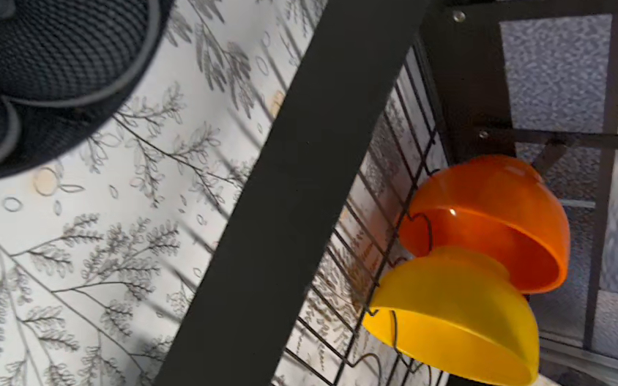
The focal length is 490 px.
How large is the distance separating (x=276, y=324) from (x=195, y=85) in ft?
0.333

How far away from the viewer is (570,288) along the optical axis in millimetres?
719

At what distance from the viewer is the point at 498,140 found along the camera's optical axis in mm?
367

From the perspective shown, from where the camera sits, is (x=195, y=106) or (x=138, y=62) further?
(x=195, y=106)

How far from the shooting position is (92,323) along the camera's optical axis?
0.176 metres

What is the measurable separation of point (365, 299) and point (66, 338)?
25.2 cm

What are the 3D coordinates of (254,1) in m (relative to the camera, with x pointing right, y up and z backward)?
(-0.027, 0.079, -0.237)

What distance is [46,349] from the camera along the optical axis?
16.0 centimetres

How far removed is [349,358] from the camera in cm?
37.0

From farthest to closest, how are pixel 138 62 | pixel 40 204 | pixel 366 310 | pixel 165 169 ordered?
pixel 366 310 > pixel 165 169 > pixel 40 204 > pixel 138 62

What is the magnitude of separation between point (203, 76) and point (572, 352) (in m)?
0.833

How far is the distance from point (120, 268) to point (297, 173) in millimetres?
79

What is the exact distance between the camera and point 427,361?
383 mm

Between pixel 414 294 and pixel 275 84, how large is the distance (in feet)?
0.480

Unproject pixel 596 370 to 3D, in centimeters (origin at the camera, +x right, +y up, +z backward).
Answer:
(43.4, -26.4, -83.8)

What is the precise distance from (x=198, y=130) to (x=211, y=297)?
70mm

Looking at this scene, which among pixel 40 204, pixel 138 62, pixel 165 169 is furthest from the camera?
pixel 165 169

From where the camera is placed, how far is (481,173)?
348 mm

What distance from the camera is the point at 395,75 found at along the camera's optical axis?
0.206m

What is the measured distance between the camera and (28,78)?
0.368ft

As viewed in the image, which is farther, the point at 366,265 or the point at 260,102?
the point at 366,265

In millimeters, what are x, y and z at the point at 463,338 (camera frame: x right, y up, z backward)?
(108, -100, -373)

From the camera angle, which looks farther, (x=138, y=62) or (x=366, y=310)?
(x=366, y=310)
